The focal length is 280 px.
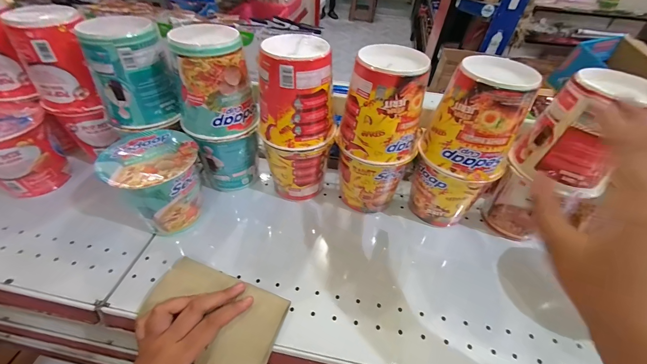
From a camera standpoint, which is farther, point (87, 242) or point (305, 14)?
point (305, 14)

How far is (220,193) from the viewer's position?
1.442 ft

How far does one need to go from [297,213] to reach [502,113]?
287mm

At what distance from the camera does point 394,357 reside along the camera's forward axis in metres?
0.297

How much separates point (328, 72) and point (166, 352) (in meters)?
0.337

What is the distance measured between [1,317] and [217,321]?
50.9cm

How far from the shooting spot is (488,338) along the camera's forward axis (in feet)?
1.028

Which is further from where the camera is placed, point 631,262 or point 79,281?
point 79,281

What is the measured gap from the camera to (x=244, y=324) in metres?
0.307

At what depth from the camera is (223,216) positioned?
0.416 metres

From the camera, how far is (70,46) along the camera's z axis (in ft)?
1.161

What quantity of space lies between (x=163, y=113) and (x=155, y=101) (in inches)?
0.79

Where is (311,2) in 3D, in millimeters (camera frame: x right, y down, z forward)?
(-83, -1248, 1944)

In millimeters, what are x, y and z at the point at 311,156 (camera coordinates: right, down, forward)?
(-16, -34, 373)

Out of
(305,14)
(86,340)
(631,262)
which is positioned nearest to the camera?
(631,262)

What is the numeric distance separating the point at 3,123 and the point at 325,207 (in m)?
0.437

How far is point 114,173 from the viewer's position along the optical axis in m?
0.314

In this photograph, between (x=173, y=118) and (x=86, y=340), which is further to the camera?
(x=86, y=340)

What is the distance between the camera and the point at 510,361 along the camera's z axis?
299mm

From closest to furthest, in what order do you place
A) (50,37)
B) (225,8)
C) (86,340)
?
(50,37) → (86,340) → (225,8)

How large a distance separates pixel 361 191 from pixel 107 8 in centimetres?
69.8

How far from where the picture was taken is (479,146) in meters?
0.310

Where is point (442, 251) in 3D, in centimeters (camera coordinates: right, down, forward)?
(16.5, 9.7, 38.7)
